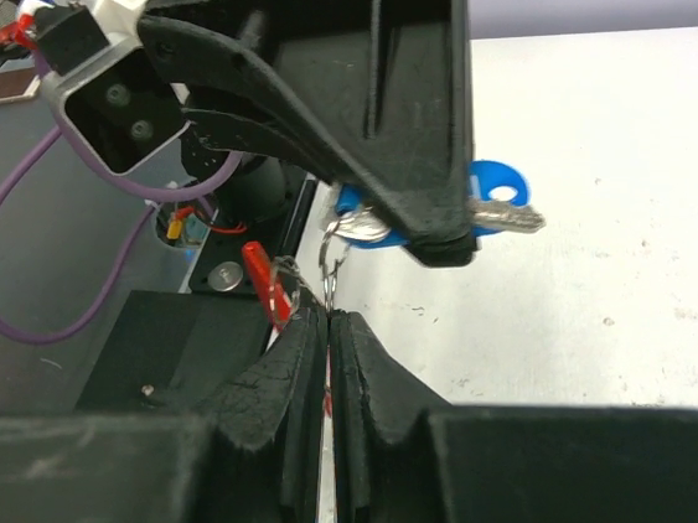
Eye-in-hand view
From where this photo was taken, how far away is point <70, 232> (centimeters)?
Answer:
I'd say 52.4 centimeters.
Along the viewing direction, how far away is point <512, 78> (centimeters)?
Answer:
About 55.7 centimeters.
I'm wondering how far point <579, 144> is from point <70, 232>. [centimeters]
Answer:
About 49.0 centimeters.
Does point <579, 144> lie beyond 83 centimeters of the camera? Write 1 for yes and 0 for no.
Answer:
0
